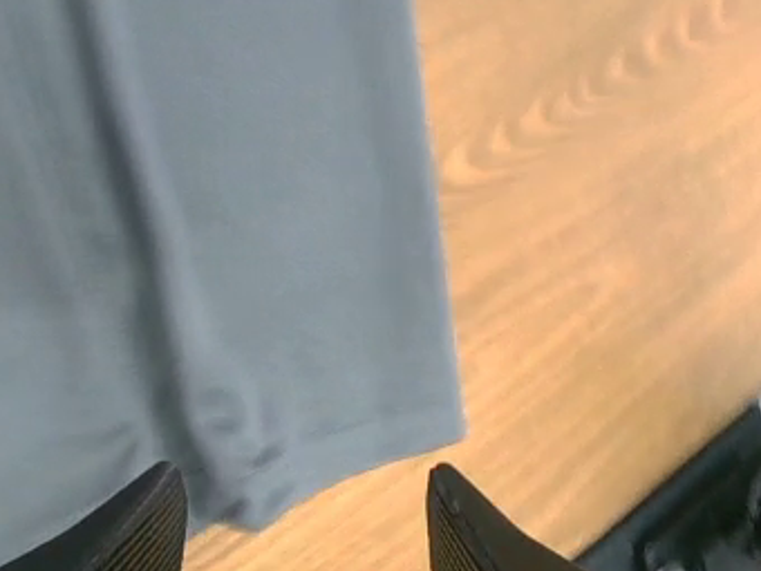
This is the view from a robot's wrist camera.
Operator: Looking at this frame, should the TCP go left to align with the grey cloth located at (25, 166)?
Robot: Yep.
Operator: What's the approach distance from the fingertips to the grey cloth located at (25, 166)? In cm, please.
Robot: 10.1
